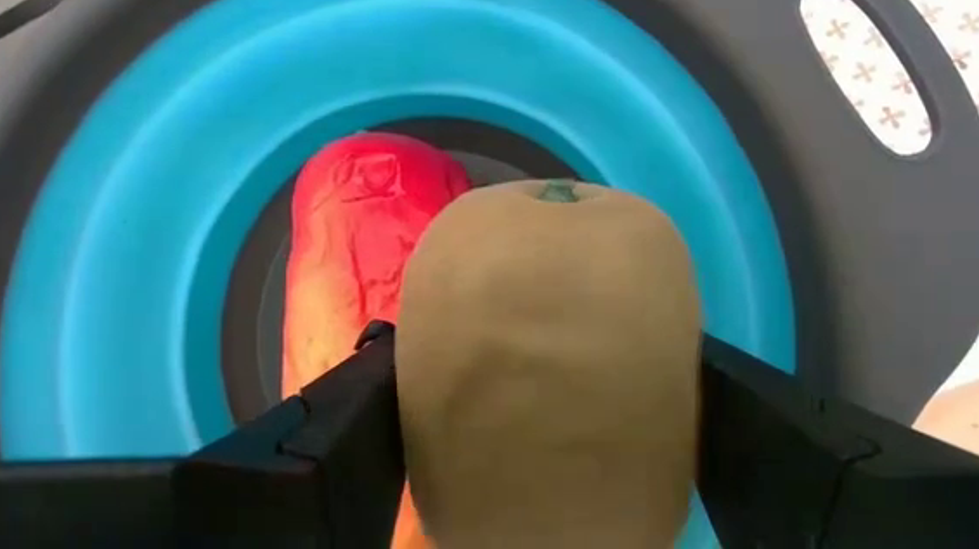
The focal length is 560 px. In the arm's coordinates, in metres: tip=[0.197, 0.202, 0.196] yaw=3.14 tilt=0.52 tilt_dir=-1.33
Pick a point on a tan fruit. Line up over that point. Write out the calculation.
Tan fruit: at (551, 357)
Spot straight below the gripper: (536, 340)
Error right in the picture ≈ 0.004 m
Error up in the picture ≈ -0.002 m
Picture right, in the arm's axes = (cos(yaw), sin(yaw)) = (cos(3.14), sin(3.14)) = (-1.000, 0.002)
Picture up, in the arm's axes = (-sin(yaw), cos(yaw)) = (-0.002, -1.000)
Move = error right * picture right + error up * picture up = 0.004 * (-1.000, 0.002) + (-0.002) * (-0.002, -1.000) = (-0.004, 0.002) m
Goal = tip + move = (0.197, 0.202) + (-0.004, 0.002) = (0.193, 0.204) m
Distance to move = sqrt((-0.004)^2 + 0.002^2) = 0.004 m
Lined up before moving (within 0.02 m)? 0.004 < 0.02, so yes
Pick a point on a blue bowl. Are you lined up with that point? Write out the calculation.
Blue bowl: at (132, 272)
Spot straight below the gripper: (536, 340)
Error right in the picture ≈ -0.115 m
Error up in the picture ≈ 0.018 m
Picture right, in the arm's axes = (cos(yaw), sin(yaw)) = (cos(3.14), sin(3.14)) = (-1.000, 0.002)
Picture up, in the arm's axes = (-sin(yaw), cos(yaw)) = (-0.002, -1.000)
Move = error right * picture right + error up * picture up = -0.115 * (-1.000, 0.002) + 0.018 * (-0.002, -1.000) = (0.115, -0.018) m
Goal = tip + move = (0.197, 0.202) + (0.115, -0.018) = (0.312, 0.184) m
Distance to move = sqrt(0.115^2 + (-0.018)^2) = 0.116 m
Lined up (within 0.02 m)? 0.116 >= 0.02, so no
